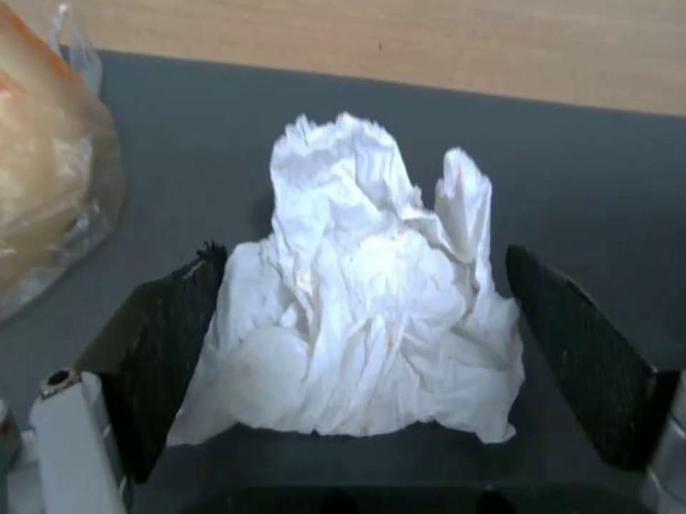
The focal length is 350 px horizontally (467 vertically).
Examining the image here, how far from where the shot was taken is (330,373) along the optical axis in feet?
0.318

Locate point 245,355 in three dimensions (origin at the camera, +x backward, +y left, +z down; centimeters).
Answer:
(-9.7, 2.7, 2.1)

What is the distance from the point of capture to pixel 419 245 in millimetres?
108

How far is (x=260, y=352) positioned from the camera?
0.319 feet

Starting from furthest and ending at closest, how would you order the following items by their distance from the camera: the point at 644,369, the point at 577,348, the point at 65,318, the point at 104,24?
the point at 104,24, the point at 65,318, the point at 577,348, the point at 644,369

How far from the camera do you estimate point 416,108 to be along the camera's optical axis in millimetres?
187

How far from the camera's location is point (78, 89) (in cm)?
12.5

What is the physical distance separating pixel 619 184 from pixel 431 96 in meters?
0.101

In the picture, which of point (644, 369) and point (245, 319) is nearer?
point (644, 369)

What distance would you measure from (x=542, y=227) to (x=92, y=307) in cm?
18.1

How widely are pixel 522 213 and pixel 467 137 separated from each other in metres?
0.040

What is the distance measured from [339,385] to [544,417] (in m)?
0.084

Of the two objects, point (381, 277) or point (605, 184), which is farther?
point (605, 184)

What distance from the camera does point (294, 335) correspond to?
0.099 m

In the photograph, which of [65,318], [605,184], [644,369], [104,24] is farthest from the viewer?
[104,24]

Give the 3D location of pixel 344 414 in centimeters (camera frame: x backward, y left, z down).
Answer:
(-9.6, 0.0, 3.3)

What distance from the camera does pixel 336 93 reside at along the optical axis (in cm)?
18.8

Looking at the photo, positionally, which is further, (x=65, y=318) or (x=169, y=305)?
(x=65, y=318)

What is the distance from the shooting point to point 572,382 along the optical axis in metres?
0.096

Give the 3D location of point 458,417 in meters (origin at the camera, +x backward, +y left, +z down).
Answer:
(-0.099, -0.033, 0.035)

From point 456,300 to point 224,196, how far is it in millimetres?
98

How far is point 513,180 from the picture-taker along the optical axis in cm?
16.6

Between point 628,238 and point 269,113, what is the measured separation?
0.179 metres
